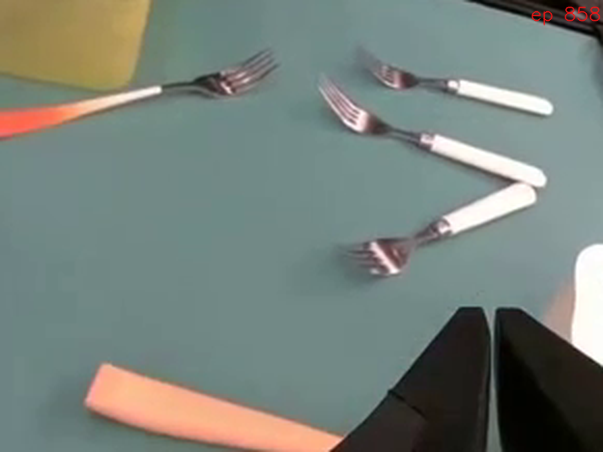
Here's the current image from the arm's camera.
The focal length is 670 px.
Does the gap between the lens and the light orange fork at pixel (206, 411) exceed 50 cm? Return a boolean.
False

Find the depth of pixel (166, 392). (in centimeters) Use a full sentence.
Pixel (166, 392) appears at a camera distance of 29.8 cm.

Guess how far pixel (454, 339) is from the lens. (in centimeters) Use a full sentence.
The range from the camera to pixel (454, 339) is 8.9 cm.

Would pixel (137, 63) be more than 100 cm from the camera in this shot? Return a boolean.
False

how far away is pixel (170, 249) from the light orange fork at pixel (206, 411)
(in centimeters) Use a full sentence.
Measured point to point, the light orange fork at pixel (206, 411) and pixel (170, 249) are 9.5 cm apart.

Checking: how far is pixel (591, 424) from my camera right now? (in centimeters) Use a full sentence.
From where the picture was taken, pixel (591, 424) is about 6.4 cm away.

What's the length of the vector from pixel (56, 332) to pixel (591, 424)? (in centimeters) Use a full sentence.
distance from pixel (56, 332) to pixel (591, 424) is roughly 29.1 cm

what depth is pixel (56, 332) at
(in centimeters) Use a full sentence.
In this image, the depth of pixel (56, 332) is roughly 32.1 cm.

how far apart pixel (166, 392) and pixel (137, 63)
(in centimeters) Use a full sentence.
Measured point to point, pixel (166, 392) and pixel (137, 63) are 22.8 cm apart.

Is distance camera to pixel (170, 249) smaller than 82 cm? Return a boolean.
True

